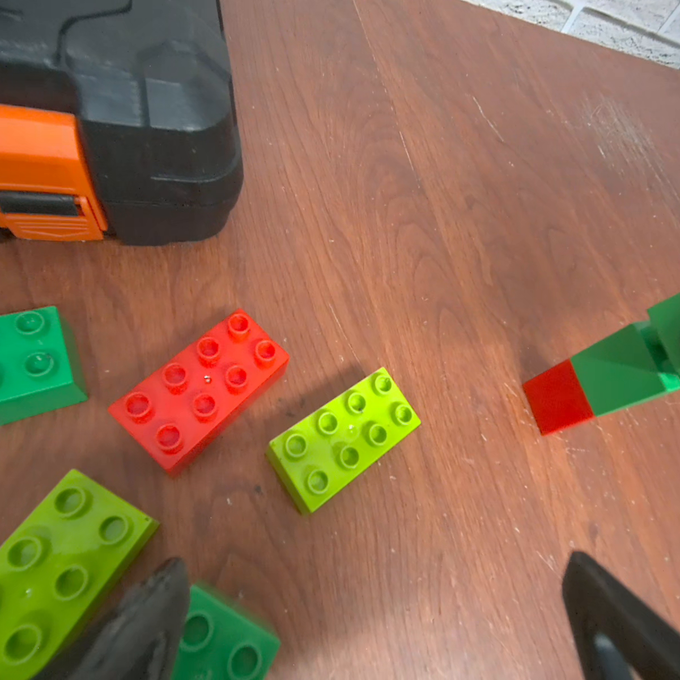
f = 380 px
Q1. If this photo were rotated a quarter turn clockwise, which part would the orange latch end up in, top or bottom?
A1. top

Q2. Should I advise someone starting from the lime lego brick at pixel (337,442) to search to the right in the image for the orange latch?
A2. no

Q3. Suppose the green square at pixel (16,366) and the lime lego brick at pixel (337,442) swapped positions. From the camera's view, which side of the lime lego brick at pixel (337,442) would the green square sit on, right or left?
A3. right

